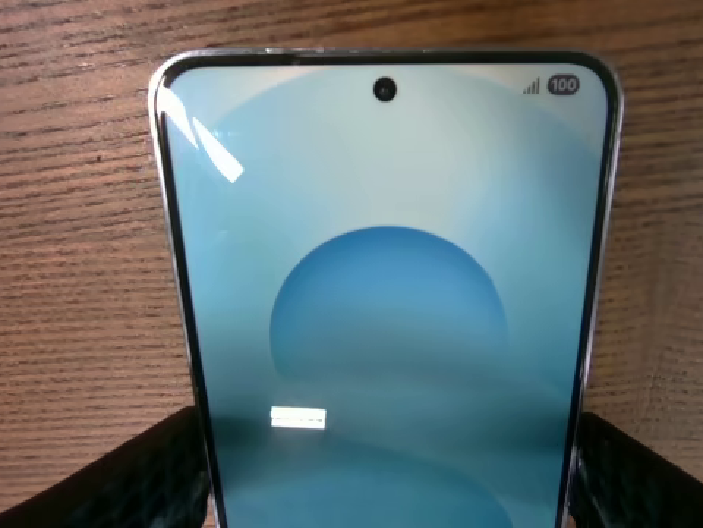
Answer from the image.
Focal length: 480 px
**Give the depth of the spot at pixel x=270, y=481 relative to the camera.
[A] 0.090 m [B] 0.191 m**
A

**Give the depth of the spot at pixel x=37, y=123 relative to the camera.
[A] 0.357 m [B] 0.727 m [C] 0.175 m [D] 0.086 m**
D

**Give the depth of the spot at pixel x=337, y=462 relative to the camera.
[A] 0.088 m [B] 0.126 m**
A

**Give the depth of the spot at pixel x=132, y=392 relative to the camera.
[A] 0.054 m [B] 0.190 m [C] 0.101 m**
C

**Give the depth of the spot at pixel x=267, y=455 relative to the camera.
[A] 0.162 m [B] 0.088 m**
B

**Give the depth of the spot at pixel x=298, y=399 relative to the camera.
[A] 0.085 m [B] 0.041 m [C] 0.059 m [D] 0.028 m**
A

